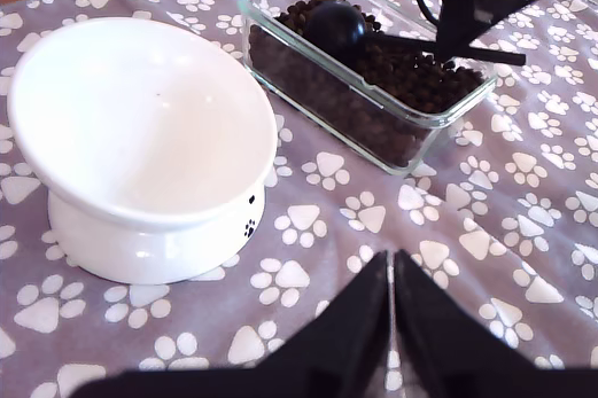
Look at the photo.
For my lab report, what is the width of the white food bowl, in cm?
Roughly 12.6 cm.
What distance is the white food bowl from the camera at, in cm?
Roughly 29.4 cm.
Checking: how far is the white food bowl near (x=130, y=131) from the brown cat food near (x=417, y=78), in cm?
Roughly 21.0 cm.
